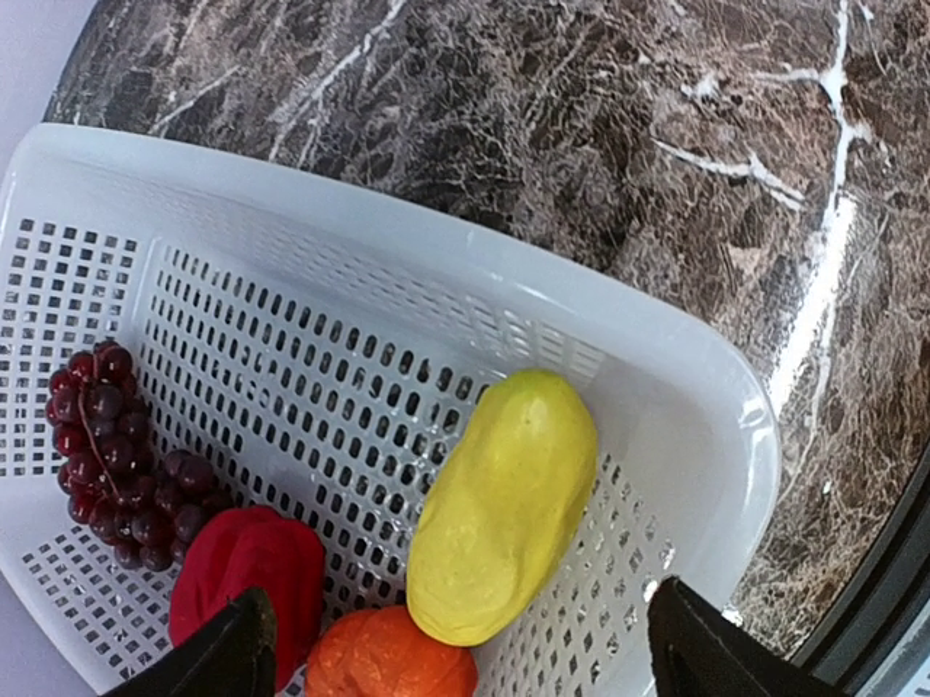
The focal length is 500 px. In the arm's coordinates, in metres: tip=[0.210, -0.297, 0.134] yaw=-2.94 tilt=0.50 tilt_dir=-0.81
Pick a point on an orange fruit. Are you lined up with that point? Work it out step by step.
Orange fruit: at (390, 658)
Going straight down, the gripper lands at: (517, 520)
Gap right in the picture ≈ -0.053 m
Gap up in the picture ≈ -0.071 m
Picture right, in the arm's axes = (cos(yaw), sin(yaw)) = (cos(-2.94), sin(-2.94)) = (-0.980, -0.200)
Picture up, in the arm's axes = (-sin(yaw), cos(yaw)) = (0.200, -0.980)
Move = gap right · picture right + gap up · picture up = -0.053 · (-0.980, -0.200) + (-0.071) · (0.200, -0.980) = (0.038, 0.080) m
Goal = tip + move = (0.210, -0.297) + (0.038, 0.080) = (0.248, -0.217) m
Length of the move = √(0.038² + 0.080²) = 0.089 m
Lined up (within 0.02 m)? 0.089 ≥ 0.02, so no
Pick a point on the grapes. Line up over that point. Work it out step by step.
Grapes: at (124, 458)
Going straight down, the gripper lands at: (517, 520)
Gap right in the picture ≈ -0.211 m
Gap up in the picture ≈ -0.001 m
Picture right, in the arm's axes = (cos(yaw), sin(yaw)) = (cos(-2.94), sin(-2.94)) = (-0.980, -0.200)
Picture up, in the arm's axes = (-sin(yaw), cos(yaw)) = (0.200, -0.980)
Move = gap right · picture right + gap up · picture up = -0.211 · (-0.980, -0.200) + (-0.001) · (0.200, -0.980) = (0.207, 0.043) m
Goal = tip + move = (0.210, -0.297) + (0.207, 0.043) = (0.417, -0.254) m
Length of the move = √(0.207² + 0.043²) = 0.211 m
Lined up before moving (within 0.02 m)? 0.211 ≥ 0.02, so no
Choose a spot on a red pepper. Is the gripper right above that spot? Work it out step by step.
Red pepper: at (255, 558)
Going straight down, the gripper lands at: (517, 520)
Gap right in the picture ≈ -0.113 m
Gap up in the picture ≈ -0.033 m
Picture right, in the arm's axes = (cos(yaw), sin(yaw)) = (cos(-2.94), sin(-2.94)) = (-0.980, -0.200)
Picture up, in the arm's axes = (-sin(yaw), cos(yaw)) = (0.200, -0.980)
Move = gap right · picture right + gap up · picture up = -0.113 · (-0.980, -0.200) + (-0.033) · (0.200, -0.980) = (0.104, 0.055) m
Goal = tip + move = (0.210, -0.297) + (0.104, 0.055) = (0.314, -0.242) m
Length of the move = √(0.104² + 0.055²) = 0.118 m
Lined up (within 0.02 m)? 0.118 ≥ 0.02, so no
